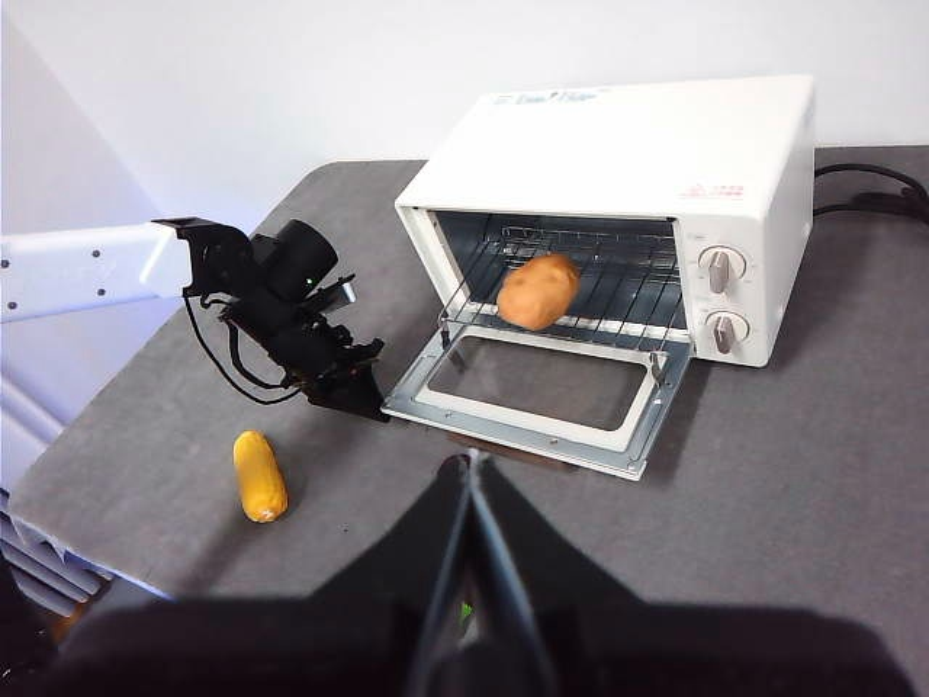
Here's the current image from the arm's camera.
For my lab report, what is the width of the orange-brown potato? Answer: 6.5 cm.
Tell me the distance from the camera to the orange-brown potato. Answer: 61.7 cm.
